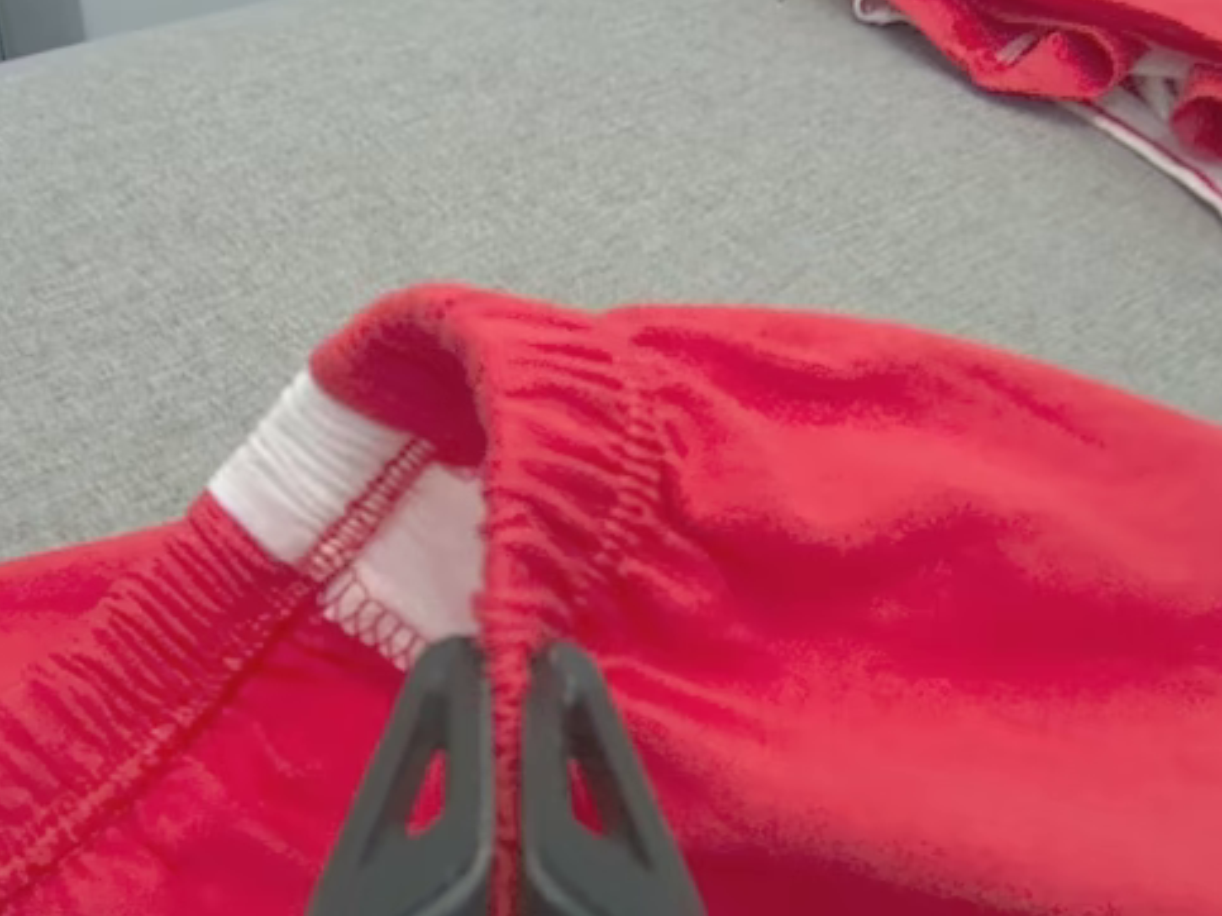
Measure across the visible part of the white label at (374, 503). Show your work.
True span ≈ 2.1 cm
Opposite edges: (322, 583), (415, 441)
Apparent span = √((415 - 322)² + (583 - 441)²) = 170 px
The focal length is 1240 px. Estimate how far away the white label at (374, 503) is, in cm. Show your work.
Depth = focal length · true span / apparent span = 1240 · 2.1 / 170 = 15.3 cm
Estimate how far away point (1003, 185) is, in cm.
30.1
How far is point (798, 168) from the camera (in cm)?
29.6
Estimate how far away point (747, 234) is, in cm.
27.6
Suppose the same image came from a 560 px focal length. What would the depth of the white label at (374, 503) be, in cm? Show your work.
Depth = focal length · true span / apparent span = 560 · 2.1 / 170 = 6.9 cm
